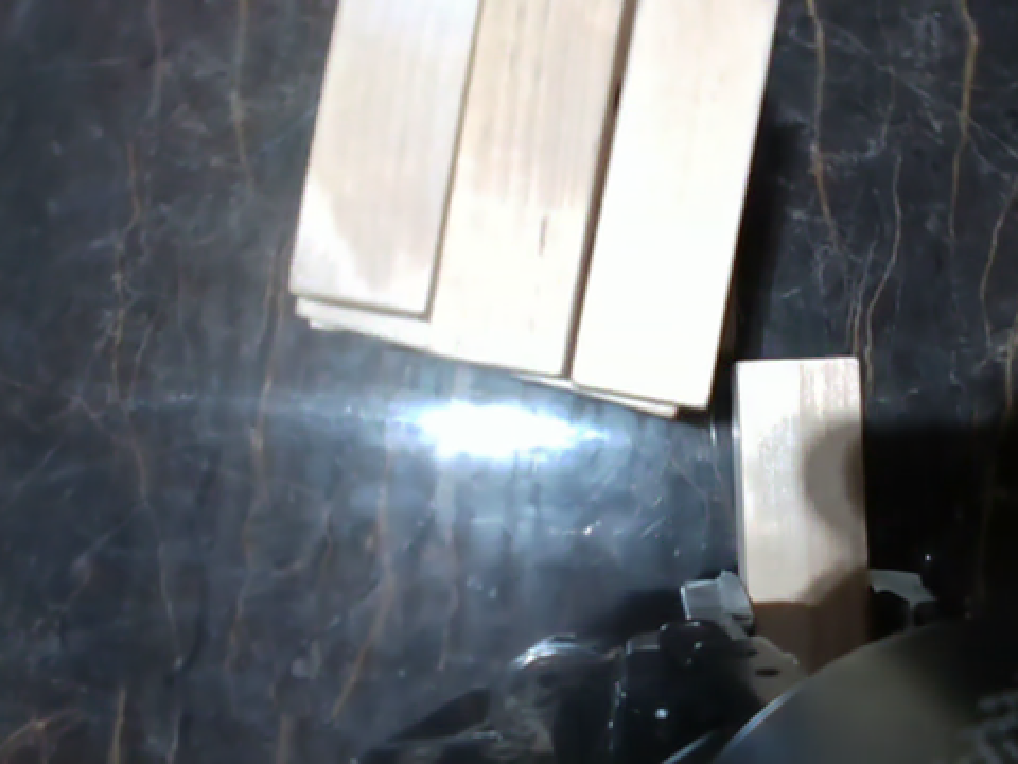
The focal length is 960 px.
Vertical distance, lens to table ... 238 millimeters.
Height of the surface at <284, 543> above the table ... 0 millimeters.
